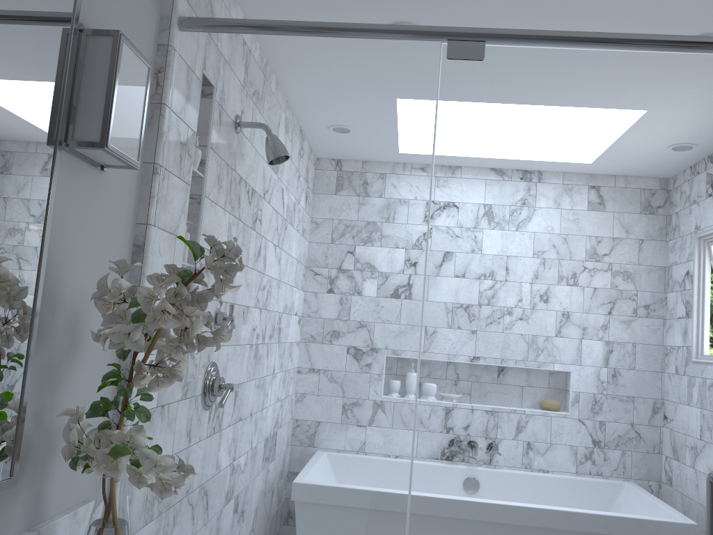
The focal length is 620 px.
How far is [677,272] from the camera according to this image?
5.76 metres

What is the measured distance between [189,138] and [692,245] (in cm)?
466

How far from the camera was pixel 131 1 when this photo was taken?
1.49m

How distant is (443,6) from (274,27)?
725 mm

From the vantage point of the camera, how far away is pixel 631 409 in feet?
17.4

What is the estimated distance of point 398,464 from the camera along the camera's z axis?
17.2ft

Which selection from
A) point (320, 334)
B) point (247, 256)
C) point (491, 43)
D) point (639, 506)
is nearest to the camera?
point (491, 43)

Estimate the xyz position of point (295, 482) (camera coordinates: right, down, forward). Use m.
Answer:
(-0.47, 1.65, 4.74)

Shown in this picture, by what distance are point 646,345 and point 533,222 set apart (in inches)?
62.8

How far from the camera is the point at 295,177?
644 cm

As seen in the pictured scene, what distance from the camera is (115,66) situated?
1.26 m

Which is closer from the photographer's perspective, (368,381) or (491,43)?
(491,43)

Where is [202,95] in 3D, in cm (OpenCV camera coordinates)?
(-142, -159, 568)

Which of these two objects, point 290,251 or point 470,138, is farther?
point 470,138

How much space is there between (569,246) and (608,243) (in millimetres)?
369

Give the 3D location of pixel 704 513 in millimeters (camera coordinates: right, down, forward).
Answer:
(2511, 1768, 4449)

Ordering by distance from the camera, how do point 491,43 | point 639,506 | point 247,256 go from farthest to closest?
point 247,256
point 639,506
point 491,43

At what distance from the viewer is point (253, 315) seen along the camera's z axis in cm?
527

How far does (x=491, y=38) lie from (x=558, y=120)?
17.6 feet

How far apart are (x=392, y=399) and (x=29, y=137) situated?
190 inches

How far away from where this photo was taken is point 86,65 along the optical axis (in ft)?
4.16

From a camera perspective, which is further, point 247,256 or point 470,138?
point 470,138

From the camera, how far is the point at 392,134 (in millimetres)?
6519
